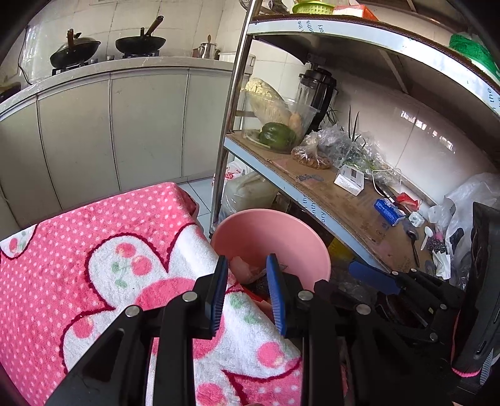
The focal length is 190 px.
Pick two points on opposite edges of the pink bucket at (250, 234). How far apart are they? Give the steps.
True size ~ 22.2 cm
Edge pixels: (221, 222), (330, 264)
Size in the image = sqrt((330 - 221)**2 + (264 - 222)**2) = 117 px
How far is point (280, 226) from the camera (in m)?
0.432
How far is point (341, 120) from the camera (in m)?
0.624
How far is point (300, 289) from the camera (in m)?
0.084
